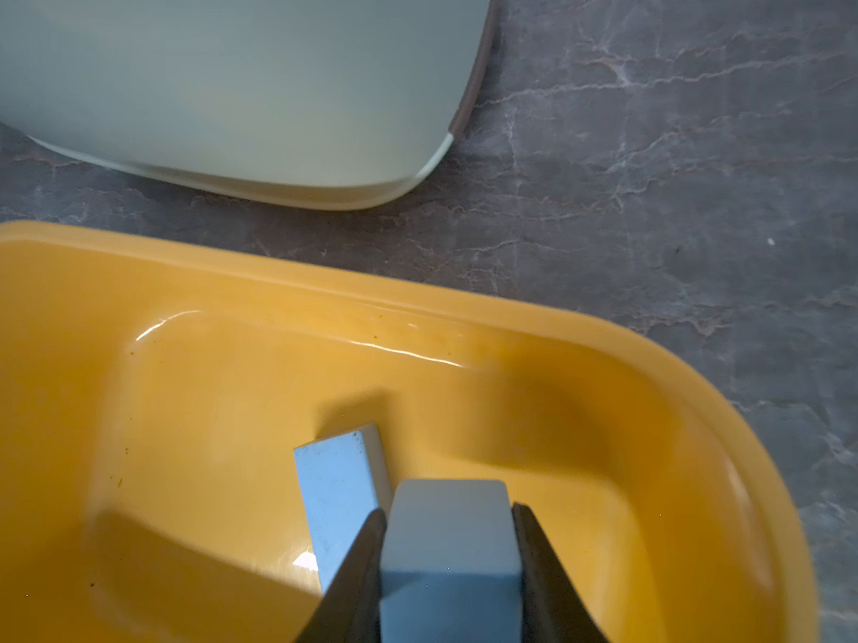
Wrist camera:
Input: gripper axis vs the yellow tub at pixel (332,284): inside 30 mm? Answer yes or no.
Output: No.
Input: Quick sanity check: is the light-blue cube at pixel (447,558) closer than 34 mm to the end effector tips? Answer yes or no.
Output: Yes.
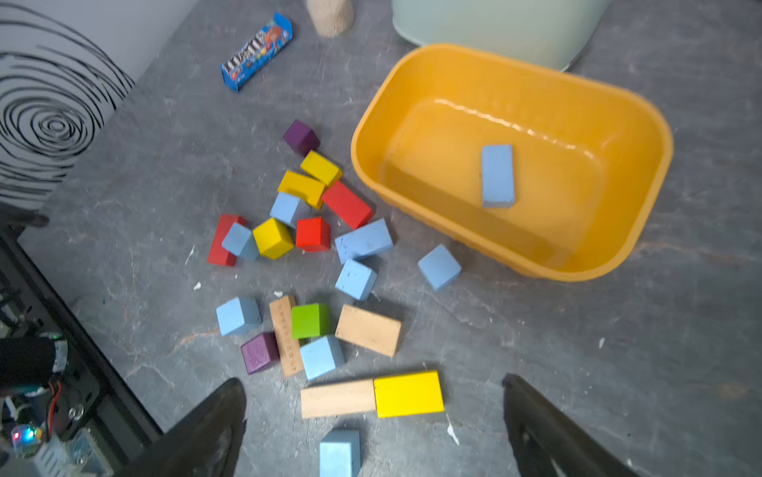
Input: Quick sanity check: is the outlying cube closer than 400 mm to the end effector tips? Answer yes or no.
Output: Yes.
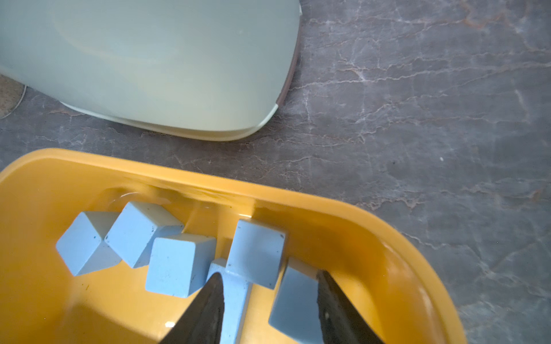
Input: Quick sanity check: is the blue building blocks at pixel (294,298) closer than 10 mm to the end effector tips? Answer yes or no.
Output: No.
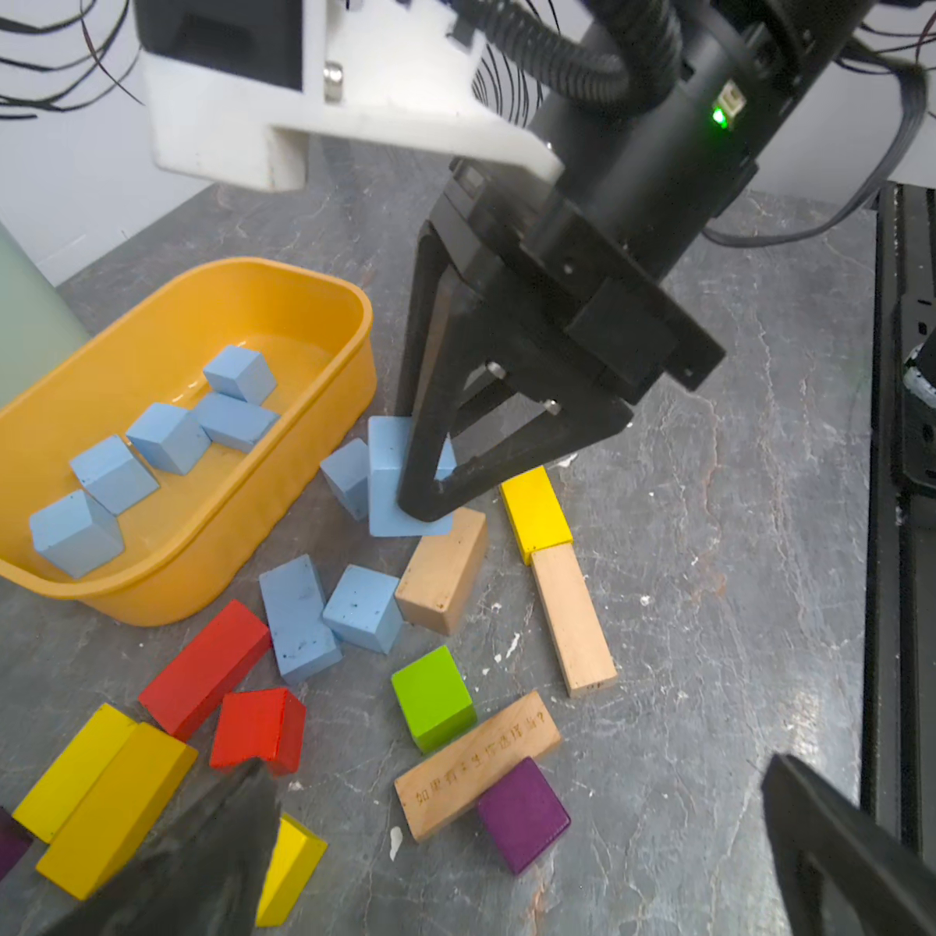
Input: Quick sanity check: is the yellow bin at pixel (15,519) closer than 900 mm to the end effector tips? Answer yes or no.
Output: Yes.
